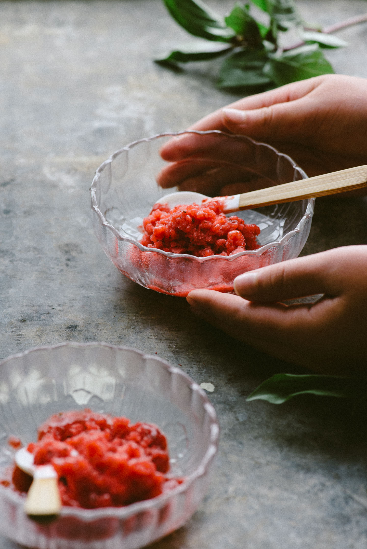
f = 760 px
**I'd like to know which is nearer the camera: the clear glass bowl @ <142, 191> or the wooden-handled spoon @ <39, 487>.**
wooden-handled spoon

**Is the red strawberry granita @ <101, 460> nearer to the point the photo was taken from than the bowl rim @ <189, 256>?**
yes

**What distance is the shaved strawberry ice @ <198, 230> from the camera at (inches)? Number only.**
17.8

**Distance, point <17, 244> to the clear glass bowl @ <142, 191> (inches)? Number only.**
3.7

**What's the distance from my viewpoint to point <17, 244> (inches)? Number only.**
19.7

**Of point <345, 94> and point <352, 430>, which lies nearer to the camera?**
point <352, 430>

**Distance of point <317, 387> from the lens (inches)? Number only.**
15.6

